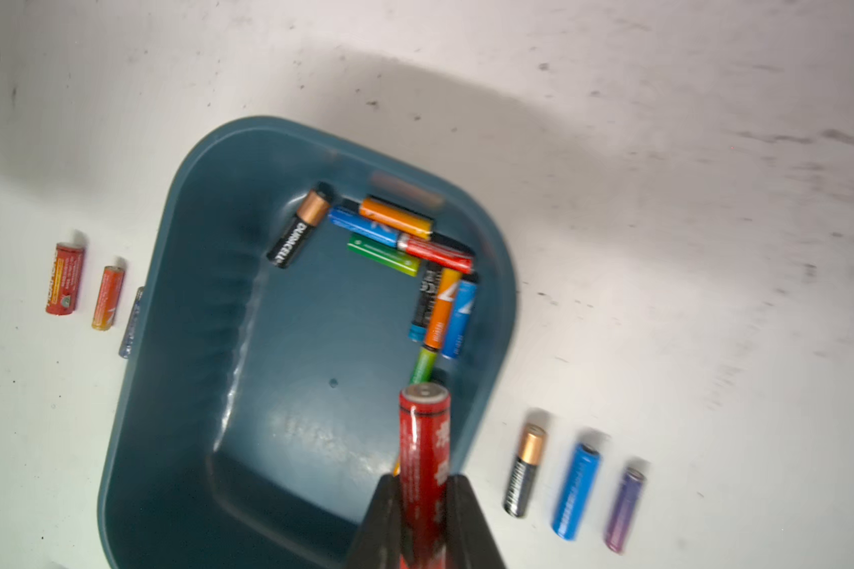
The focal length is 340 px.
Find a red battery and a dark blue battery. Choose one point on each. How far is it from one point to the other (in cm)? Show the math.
Red battery: pixel (69, 255), depth ≈ 23.1 cm
Dark blue battery: pixel (586, 460), depth ≈ 18.5 cm
Difference across the image ≈ 34.7 cm
Depth difference = 23.1 - 18.5 = 4.6 cm
Distance = √(difference across the image² + depth difference²) = √(34.7² + 4.6²) = 35.0 cm
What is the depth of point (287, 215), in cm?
20.7
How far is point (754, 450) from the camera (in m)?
0.178
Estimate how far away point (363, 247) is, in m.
0.196
